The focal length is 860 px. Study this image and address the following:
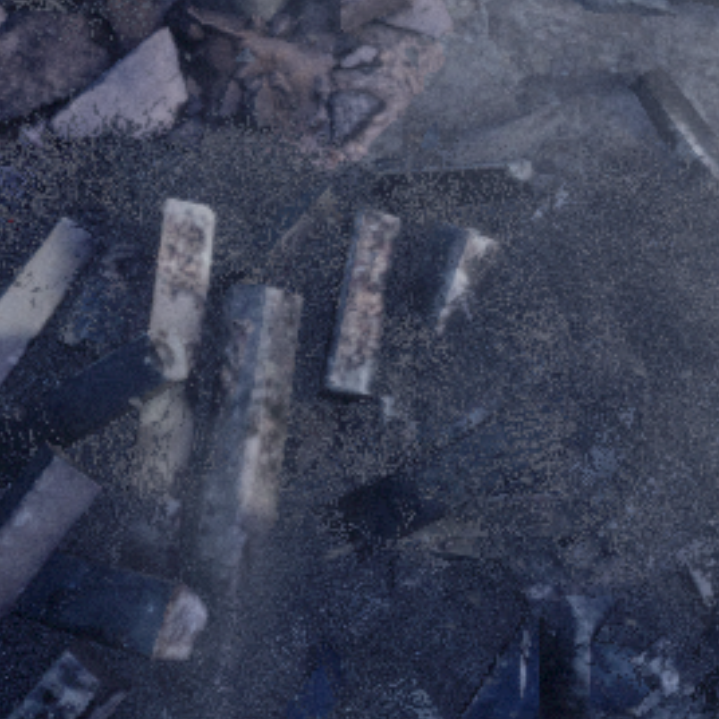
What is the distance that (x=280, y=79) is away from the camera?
173 inches

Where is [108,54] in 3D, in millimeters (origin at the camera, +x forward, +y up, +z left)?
(4483, 1665, 1372)

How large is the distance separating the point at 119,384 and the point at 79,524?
1.86 feet

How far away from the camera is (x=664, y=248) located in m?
4.23

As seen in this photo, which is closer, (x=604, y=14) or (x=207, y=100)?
(x=207, y=100)

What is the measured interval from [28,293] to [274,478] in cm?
128

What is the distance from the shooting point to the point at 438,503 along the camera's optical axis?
3.45m

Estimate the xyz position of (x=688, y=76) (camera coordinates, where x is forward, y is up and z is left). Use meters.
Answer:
(4.91, 1.63, -1.86)

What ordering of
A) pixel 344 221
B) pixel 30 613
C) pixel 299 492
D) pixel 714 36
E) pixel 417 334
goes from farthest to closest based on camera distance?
pixel 714 36 → pixel 344 221 → pixel 417 334 → pixel 299 492 → pixel 30 613

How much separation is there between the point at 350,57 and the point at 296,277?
1.64 m

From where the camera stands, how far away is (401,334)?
11.7 ft

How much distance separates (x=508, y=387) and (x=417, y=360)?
1.41 feet

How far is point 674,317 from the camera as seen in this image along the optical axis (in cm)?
392

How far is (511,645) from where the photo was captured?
3.30m

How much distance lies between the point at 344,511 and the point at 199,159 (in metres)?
1.81

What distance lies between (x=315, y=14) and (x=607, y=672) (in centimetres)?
361

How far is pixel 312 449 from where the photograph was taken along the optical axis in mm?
3458

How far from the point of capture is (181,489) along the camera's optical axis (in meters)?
3.26

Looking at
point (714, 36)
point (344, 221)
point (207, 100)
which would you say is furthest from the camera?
point (714, 36)

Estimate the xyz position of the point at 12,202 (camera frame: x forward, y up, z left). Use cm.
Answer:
(405, 78, 170)

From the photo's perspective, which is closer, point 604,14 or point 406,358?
point 406,358

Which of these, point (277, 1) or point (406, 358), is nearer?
point (406, 358)

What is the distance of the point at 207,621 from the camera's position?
3085mm
